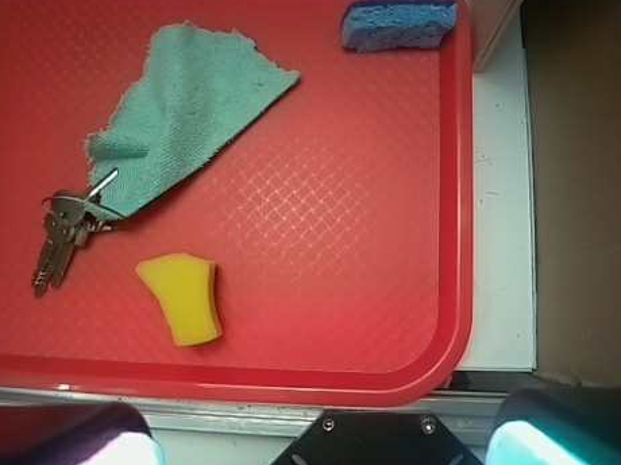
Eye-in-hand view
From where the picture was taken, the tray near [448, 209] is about 28.8 cm away.
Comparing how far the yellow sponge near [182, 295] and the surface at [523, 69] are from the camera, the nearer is the yellow sponge near [182, 295].
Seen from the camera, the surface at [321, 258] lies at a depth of 29.0 cm.
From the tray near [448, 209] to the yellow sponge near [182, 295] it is 17.4 cm.
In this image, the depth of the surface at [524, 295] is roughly 29.1 cm.
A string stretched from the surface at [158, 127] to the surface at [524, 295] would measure 26.5 cm.
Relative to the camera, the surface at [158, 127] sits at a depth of 29.3 cm.
